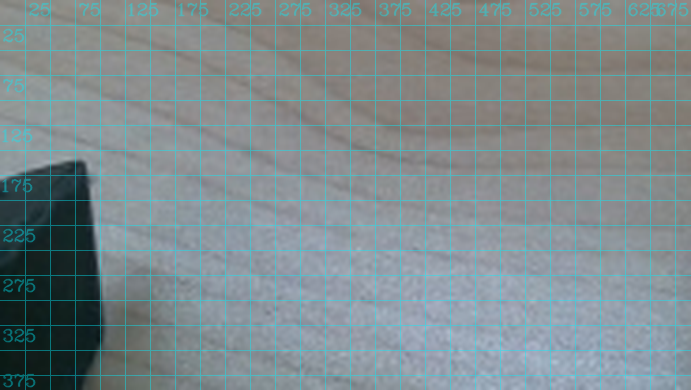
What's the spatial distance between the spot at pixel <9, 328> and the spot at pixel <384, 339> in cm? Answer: It comes to 4.5 centimeters.
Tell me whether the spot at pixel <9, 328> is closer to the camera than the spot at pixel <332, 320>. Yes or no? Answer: Yes
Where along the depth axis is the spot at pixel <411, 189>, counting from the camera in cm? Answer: Depth: 10.9 centimeters.
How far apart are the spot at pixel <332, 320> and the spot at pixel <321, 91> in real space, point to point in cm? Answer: approx 3.3 centimeters
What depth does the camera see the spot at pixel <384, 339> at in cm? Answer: That's 10.1 centimeters.
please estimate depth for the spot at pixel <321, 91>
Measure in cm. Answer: About 11.6 centimeters from the camera.
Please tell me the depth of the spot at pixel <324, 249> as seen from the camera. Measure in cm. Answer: I'd estimate 10.6 centimeters.
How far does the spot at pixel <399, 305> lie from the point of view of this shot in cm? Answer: The spot at pixel <399, 305> sits about 10.2 centimeters away.
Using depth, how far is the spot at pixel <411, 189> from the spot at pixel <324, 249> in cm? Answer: Around 1.4 centimeters.
